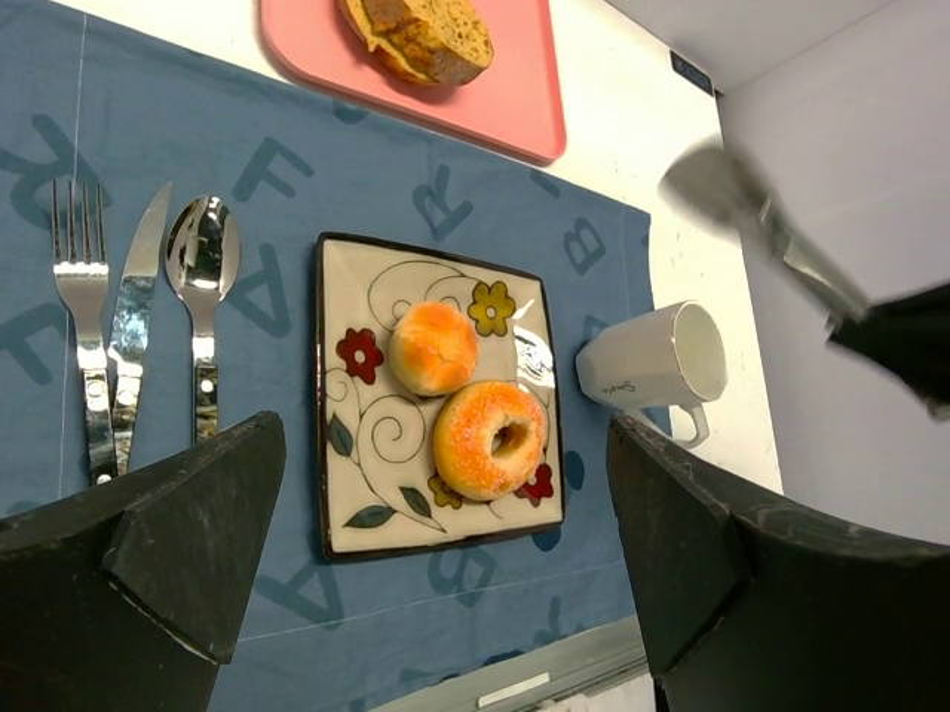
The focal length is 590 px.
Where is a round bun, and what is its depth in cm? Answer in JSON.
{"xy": [480, 466], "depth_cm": 40.3}
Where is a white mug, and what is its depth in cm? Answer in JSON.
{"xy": [661, 356], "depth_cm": 46.0}
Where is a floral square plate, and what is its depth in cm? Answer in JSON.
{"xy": [388, 505], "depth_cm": 38.5}
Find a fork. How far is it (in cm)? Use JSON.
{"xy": [80, 278], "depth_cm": 30.7}
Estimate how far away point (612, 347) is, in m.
0.505
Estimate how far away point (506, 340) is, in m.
0.481
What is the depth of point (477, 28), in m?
0.474
